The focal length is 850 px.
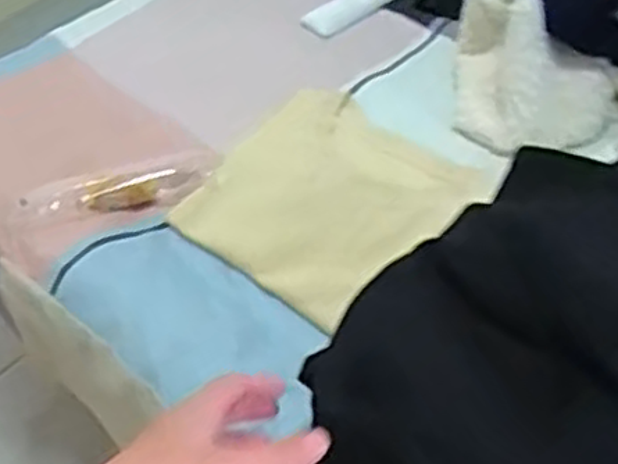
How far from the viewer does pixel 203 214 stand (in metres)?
0.833

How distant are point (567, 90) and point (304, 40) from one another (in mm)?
351

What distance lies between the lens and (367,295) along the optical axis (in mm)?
548

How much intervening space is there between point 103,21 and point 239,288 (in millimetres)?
509

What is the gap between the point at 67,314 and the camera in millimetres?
780

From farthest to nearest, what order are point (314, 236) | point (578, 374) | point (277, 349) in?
point (314, 236), point (277, 349), point (578, 374)

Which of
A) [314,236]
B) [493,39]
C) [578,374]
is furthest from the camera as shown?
[493,39]

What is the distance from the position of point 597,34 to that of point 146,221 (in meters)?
0.500

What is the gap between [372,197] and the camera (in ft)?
2.729

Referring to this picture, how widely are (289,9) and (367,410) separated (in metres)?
0.665

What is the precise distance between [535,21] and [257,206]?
1.098 feet

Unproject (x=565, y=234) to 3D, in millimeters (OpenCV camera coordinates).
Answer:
(167, 1, 547)

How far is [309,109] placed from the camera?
0.903 metres

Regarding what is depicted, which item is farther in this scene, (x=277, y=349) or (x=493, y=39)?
(x=493, y=39)

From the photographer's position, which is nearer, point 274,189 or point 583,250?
point 583,250

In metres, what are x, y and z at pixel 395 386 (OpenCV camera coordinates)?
(0.053, 0.095, 0.522)

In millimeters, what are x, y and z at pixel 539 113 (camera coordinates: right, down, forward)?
(229, -118, 838)

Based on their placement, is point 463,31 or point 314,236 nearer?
point 314,236

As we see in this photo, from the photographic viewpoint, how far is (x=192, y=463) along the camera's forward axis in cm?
40.8

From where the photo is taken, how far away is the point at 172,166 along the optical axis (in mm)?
859

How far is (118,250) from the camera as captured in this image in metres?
0.813

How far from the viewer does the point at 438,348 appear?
52.2cm

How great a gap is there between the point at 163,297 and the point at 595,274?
0.381 meters
